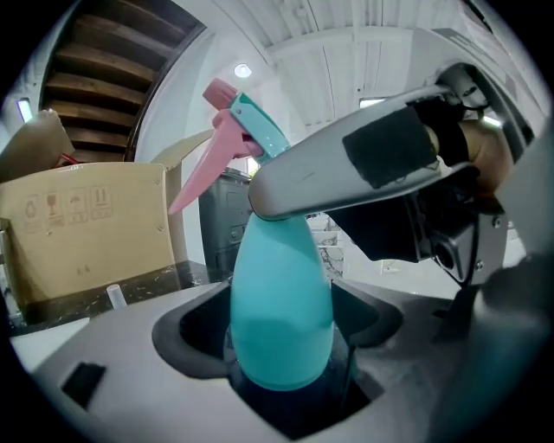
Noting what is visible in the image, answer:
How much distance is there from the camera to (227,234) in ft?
2.87

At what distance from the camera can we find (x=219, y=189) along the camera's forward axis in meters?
0.85

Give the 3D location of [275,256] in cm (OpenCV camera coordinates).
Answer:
(-0.2, 2.6, 8.7)

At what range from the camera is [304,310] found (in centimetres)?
7.8

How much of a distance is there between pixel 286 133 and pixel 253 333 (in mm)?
1523

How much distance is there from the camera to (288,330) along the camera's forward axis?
0.244 ft

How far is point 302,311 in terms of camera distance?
7.8 centimetres

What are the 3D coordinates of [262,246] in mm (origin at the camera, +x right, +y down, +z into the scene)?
(-12, 19, 91)

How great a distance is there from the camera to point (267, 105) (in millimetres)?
1215

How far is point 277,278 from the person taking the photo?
8.3 cm

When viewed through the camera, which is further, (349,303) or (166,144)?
(166,144)

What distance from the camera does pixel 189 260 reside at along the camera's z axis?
0.55 meters

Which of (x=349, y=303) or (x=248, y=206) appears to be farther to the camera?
(x=248, y=206)

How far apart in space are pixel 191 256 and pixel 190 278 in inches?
15.38

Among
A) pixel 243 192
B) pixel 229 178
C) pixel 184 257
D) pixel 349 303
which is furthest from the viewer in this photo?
pixel 243 192

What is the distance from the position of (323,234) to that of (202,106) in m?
1.20

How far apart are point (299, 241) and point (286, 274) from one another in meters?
0.03
